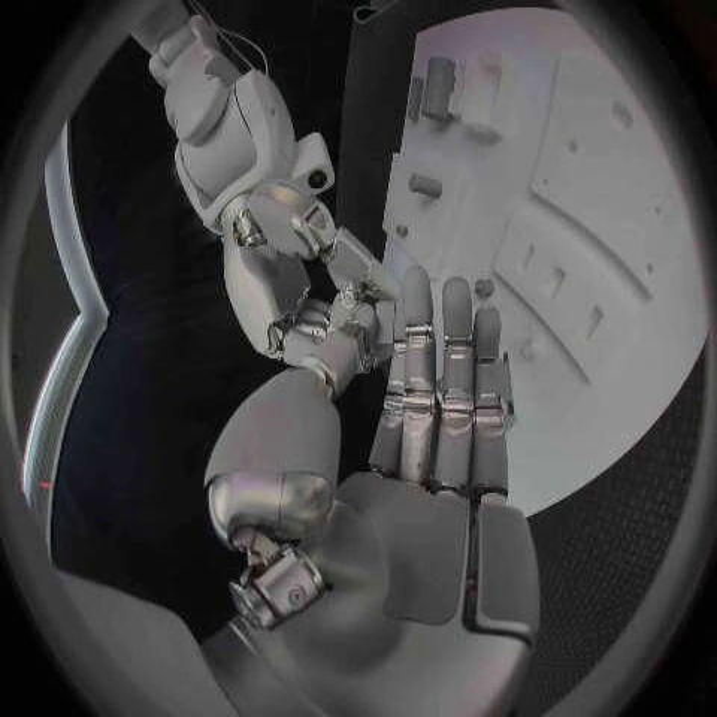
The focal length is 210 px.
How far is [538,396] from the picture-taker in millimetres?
136

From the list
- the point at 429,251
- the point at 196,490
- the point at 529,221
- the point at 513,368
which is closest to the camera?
the point at 529,221

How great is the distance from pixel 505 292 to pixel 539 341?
0.05 meters

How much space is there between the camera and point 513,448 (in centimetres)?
16.5

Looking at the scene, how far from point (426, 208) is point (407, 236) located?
51mm

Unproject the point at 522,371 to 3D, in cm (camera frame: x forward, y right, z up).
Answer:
(15.0, 14.3, -0.9)

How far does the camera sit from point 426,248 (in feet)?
0.77

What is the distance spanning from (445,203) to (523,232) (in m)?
0.09

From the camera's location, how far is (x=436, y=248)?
0.22 metres

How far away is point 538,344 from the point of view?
13.3 cm

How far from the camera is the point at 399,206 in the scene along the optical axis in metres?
0.26

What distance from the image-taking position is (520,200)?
0.389 feet

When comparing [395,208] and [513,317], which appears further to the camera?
[395,208]

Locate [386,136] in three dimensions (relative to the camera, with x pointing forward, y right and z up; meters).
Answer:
(0.269, 0.041, 0.305)

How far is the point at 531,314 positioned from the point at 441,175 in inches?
6.07

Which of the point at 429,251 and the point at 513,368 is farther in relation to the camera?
the point at 429,251

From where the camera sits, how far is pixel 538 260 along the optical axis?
11.5 cm

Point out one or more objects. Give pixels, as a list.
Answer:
- board (598, 241)
